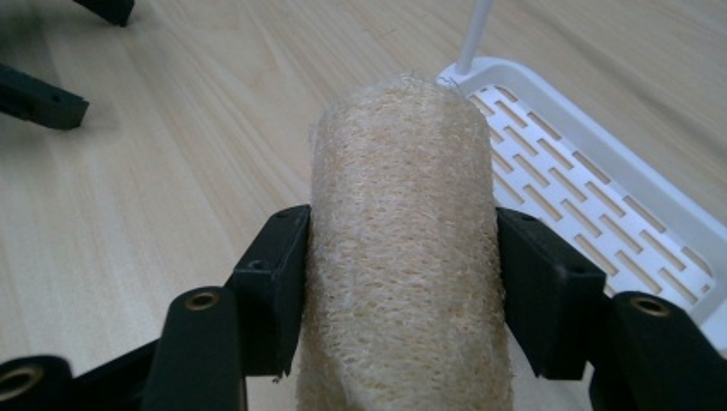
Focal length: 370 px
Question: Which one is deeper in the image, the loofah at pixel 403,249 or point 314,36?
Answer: Point 314,36.

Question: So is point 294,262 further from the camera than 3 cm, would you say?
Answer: Yes.

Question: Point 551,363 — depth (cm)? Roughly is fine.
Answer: 7 cm.

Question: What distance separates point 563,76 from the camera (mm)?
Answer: 220 mm.

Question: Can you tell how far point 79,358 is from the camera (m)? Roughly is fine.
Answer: 0.14 m.

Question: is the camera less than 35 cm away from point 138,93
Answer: Yes.

